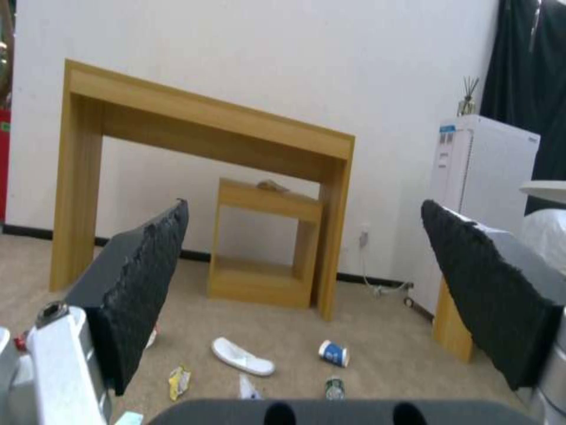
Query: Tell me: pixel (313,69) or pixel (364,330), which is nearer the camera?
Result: Pixel (364,330)
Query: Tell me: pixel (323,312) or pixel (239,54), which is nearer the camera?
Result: Pixel (323,312)
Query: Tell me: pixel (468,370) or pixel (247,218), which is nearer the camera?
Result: Pixel (468,370)
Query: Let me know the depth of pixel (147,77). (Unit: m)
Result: Approx. 1.81 metres
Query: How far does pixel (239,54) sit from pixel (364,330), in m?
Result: Approx. 1.51 metres
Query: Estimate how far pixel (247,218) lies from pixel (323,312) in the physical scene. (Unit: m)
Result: Approx. 0.76 metres
